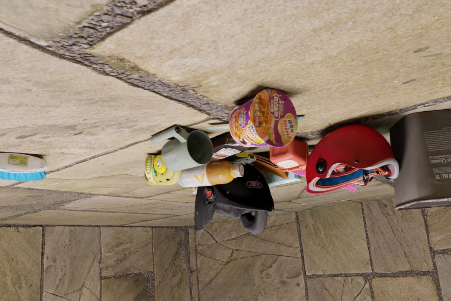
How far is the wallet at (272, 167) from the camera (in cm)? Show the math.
Edges: (255, 160), (288, 175)
Real size across the view ≈ 11.4 cm
Apparent size = √((288 − 255)² + (175 − 160)²) = 36 px
Focal length ≈ 380 px
Distance from the camera = focal length × real size / apparent size = 380 × 11.4 / 36 = 120.3 cm
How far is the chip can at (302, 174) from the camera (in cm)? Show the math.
Edges: (295, 168), (356, 188)
Real size across the view ≈ 18.4 cm
Apparent size = √((356 − 295)² + (188 − 168)²) = 64 px
Distance from the camera = focal length × real size / apparent size = 380 × 18.4 / 64 = 109.2 cm
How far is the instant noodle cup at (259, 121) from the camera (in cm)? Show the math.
Edges: (228, 120), (298, 120)
Real size across the view ≈ 13.4 cm
Apparent size = 298 − 228 = 70 px
Distance from the camera = focal length × real size / apparent size = 380 × 13.4 / 70 = 72.7 cm
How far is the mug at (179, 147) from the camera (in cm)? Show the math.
Edges: (151, 142), (212, 142)
Real size across the view ≈ 14.4 cm
Apparent size = 212 − 151 = 61 px
Distance from the camera = focal length × real size / apparent size = 380 × 14.4 / 61 = 89.7 cm
